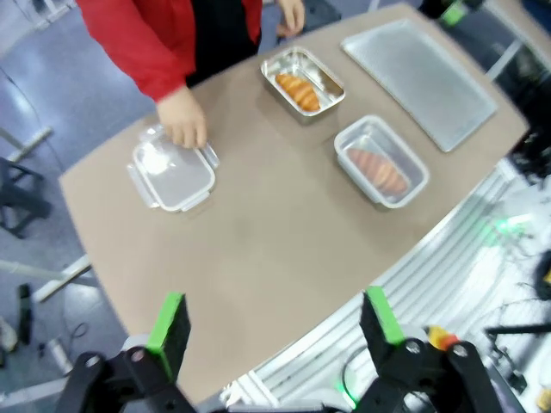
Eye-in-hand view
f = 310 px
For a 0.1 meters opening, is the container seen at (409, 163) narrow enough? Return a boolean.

false

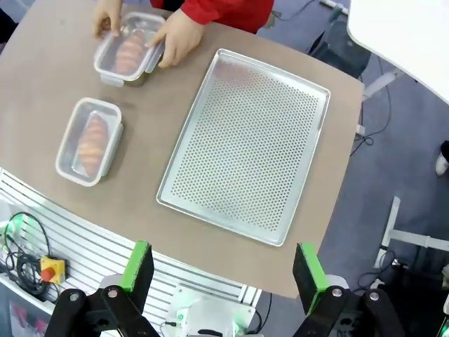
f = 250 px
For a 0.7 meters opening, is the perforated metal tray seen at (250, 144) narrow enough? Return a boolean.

true

